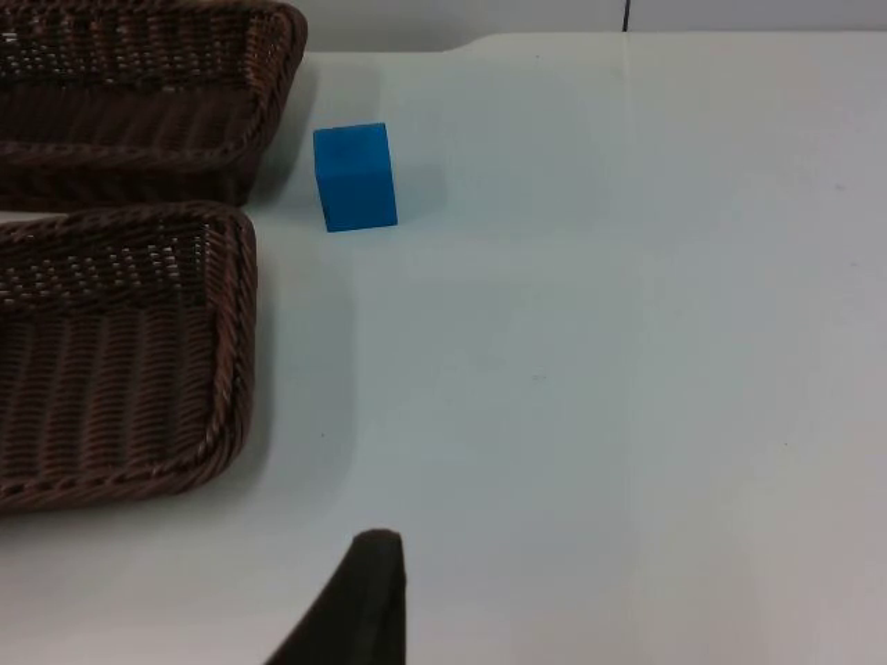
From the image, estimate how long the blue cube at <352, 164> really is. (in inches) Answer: 2.6
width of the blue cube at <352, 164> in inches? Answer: 1.9
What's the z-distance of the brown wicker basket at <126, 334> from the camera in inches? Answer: 19.9
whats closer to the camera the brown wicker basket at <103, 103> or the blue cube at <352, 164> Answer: blue cube
